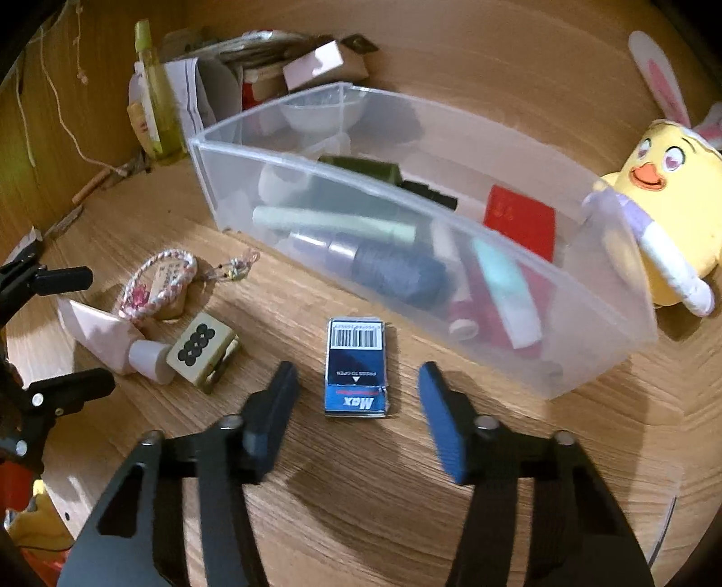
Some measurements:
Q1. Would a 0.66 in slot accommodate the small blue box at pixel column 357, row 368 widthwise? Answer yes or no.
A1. No.

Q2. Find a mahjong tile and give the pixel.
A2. column 201, row 345

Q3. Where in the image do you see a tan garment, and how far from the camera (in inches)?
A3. I'd need a view that shows the tan garment, and this one doesn't.

